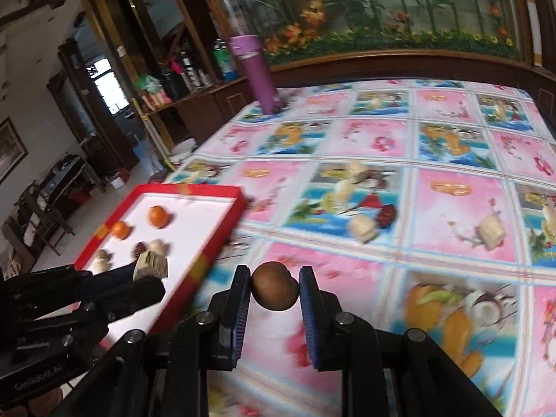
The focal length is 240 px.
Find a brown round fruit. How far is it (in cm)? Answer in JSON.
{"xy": [273, 287], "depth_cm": 10.9}
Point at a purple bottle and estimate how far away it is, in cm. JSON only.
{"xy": [247, 47], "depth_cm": 46.4}
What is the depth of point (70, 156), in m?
3.058
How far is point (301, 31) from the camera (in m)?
1.075
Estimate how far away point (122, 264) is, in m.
0.303
